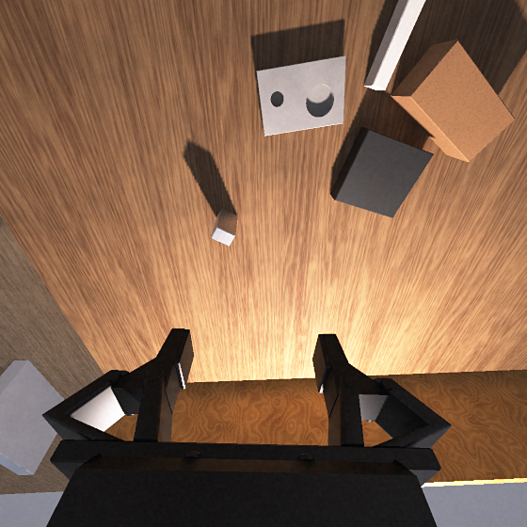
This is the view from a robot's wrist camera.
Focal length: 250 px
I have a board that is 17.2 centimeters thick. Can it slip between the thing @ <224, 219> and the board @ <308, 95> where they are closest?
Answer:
nope
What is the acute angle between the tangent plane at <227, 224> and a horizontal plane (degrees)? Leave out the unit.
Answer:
90
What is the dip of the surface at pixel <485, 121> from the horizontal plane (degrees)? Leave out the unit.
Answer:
0
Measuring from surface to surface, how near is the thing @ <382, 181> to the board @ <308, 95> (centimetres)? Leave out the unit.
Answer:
2.3
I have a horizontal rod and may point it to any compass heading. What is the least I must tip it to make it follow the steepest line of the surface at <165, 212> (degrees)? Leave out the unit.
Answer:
0
